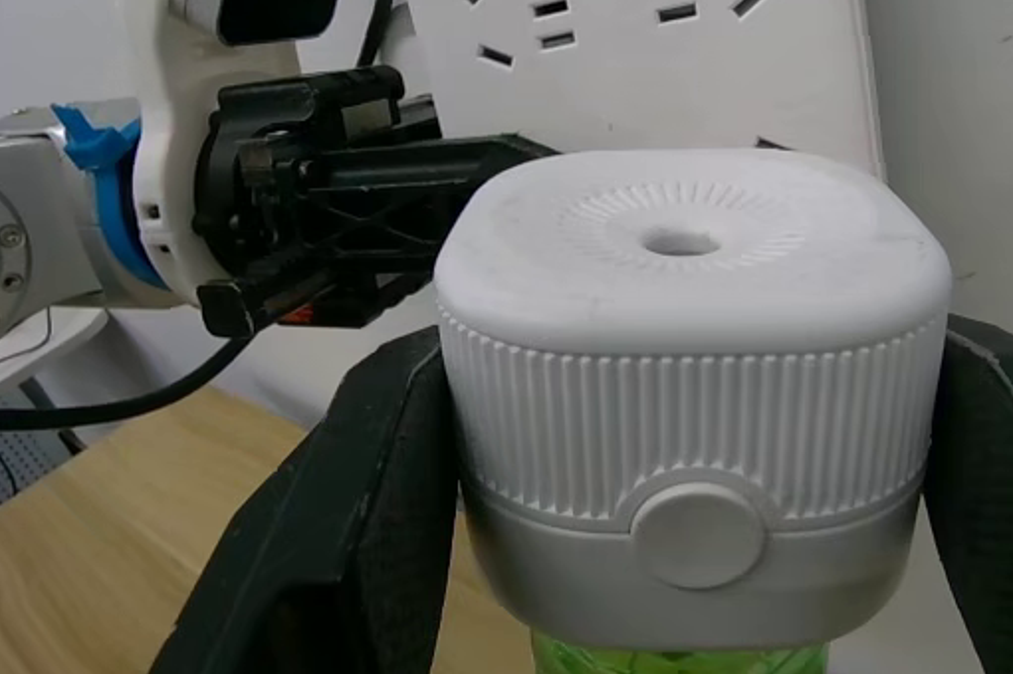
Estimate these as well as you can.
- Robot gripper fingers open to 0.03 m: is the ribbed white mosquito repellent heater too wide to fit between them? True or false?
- true
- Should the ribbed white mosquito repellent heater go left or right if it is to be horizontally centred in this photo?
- left
